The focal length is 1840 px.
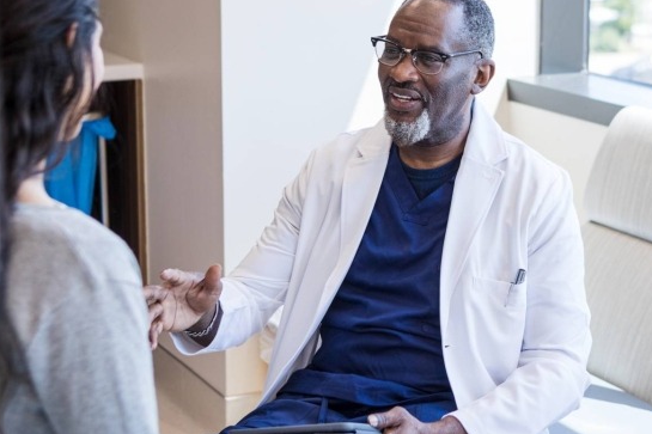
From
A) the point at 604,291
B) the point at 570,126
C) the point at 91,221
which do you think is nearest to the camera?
the point at 91,221

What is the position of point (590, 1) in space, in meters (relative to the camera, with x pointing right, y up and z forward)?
(0.75, 0.61, 5.26)

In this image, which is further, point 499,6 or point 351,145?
point 499,6

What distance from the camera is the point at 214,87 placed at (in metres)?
4.63

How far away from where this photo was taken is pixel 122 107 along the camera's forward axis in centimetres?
547

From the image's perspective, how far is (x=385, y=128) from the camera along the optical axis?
3.38m

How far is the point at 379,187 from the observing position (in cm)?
336

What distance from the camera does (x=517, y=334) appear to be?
124 inches

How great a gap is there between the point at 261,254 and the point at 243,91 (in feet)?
4.15

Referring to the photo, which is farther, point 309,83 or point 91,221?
point 309,83

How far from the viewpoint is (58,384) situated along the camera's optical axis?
1.61m

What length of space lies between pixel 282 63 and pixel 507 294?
165cm

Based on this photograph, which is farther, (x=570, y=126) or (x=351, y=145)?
(x=570, y=126)

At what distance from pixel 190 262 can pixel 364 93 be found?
663mm

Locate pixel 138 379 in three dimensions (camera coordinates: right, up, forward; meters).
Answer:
(-0.17, -0.15, 1.67)

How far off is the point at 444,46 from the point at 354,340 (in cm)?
56

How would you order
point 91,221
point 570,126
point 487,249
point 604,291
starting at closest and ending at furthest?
point 91,221 < point 487,249 < point 604,291 < point 570,126

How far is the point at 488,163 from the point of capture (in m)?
3.28

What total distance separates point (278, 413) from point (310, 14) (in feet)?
5.60

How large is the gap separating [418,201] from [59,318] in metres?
1.76

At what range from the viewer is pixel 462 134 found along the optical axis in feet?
11.1

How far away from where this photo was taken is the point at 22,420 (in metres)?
1.64

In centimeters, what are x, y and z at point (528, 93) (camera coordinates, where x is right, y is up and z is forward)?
(56, 34, 509)
